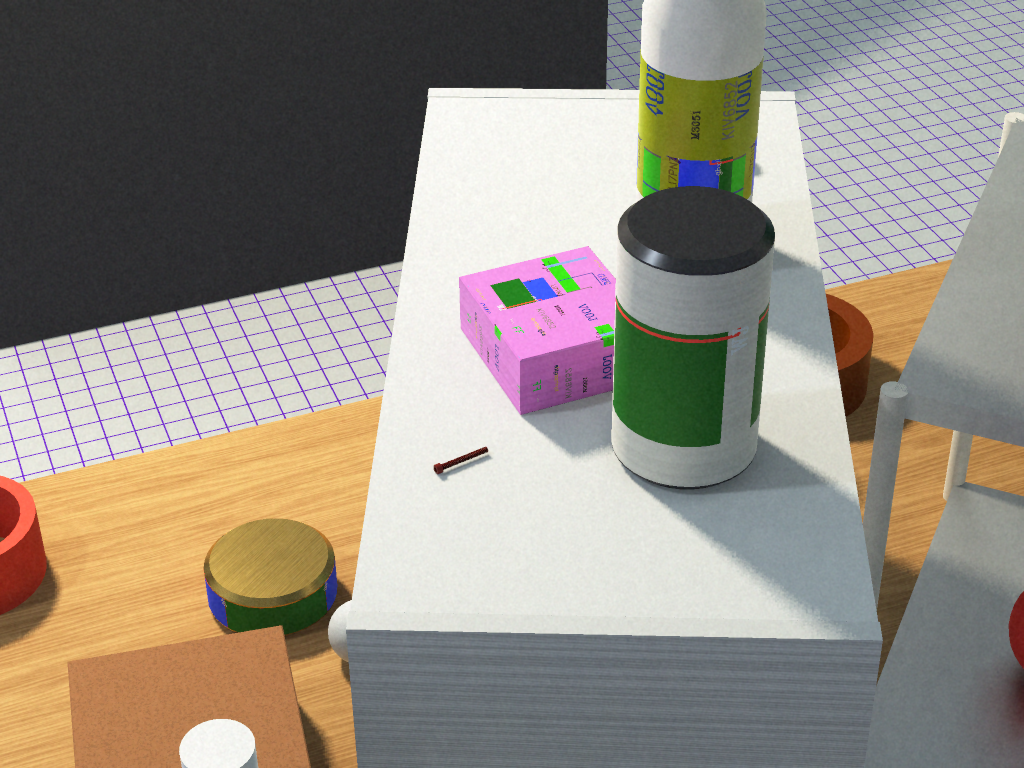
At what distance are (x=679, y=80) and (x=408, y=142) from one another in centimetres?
174.0

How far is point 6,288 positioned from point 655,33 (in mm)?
1778

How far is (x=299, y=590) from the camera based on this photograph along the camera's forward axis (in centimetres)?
122.6

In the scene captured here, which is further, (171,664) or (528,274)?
(171,664)

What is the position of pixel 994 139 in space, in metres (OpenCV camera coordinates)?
(0.755, -0.382, 3.013)

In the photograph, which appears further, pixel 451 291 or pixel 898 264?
pixel 898 264

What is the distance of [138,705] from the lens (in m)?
1.114

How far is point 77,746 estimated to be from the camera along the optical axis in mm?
1090

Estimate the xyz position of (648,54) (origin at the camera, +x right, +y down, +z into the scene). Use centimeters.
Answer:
(6.6, -15.9, 93.1)

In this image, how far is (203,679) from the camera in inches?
44.50

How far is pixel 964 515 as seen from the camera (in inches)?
51.43

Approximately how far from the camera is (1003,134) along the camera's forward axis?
1.170 m

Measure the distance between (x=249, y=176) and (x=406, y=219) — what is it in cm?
24.7

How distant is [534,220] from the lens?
3.402 ft

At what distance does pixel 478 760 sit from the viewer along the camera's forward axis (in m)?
0.832

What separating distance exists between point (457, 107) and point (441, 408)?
29.0 centimetres

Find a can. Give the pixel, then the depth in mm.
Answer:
[690, 335], 801 mm

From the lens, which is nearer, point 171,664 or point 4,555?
point 171,664
